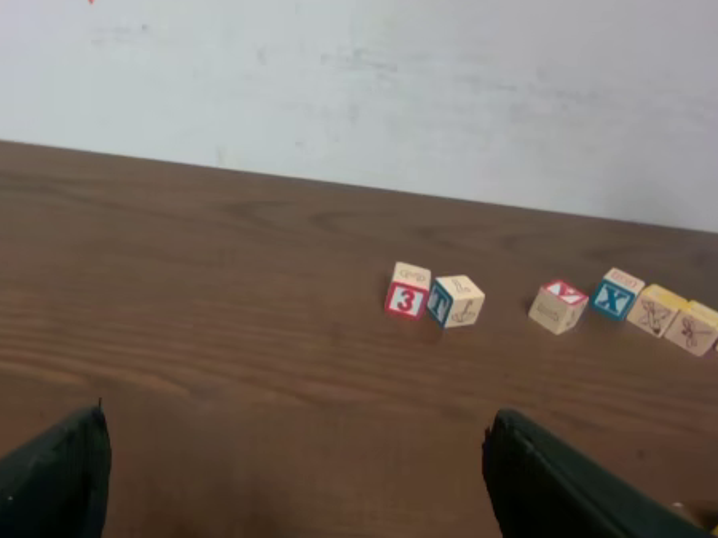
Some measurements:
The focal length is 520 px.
<question>How far should the hand move laterally to line up with the lettered block at (410, 280)?</question>
<answer>Right: 8.7 cm</answer>
<question>After a 40 cm push forward along its pointing axis, is the end effector still shy of the lettered block at (410, 280)? Answer yes or no.</question>
<answer>No</answer>
